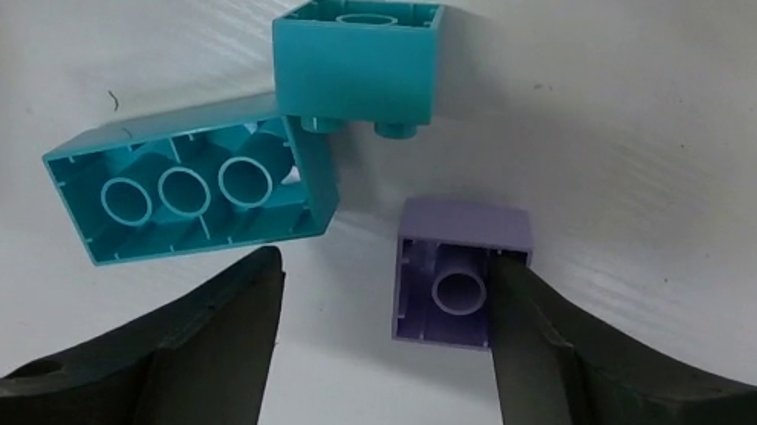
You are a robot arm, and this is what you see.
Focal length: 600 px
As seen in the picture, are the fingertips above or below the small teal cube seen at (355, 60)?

below

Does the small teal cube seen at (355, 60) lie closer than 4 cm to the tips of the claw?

no

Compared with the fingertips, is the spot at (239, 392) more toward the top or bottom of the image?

bottom

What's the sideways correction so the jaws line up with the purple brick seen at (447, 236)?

1.6 cm to the right

